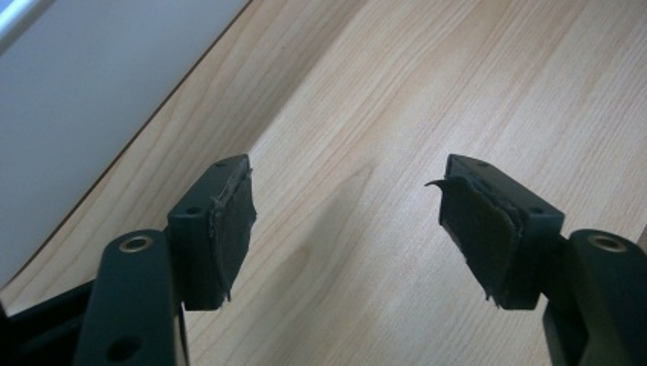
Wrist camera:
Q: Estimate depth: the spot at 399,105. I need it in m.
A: 0.160m
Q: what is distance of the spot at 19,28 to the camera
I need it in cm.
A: 7.4cm
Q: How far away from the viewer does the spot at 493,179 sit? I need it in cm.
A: 8.6cm
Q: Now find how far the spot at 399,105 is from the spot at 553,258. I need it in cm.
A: 10.5cm
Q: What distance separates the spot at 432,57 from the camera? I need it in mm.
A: 166mm
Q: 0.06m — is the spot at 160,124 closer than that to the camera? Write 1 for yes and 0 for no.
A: 0
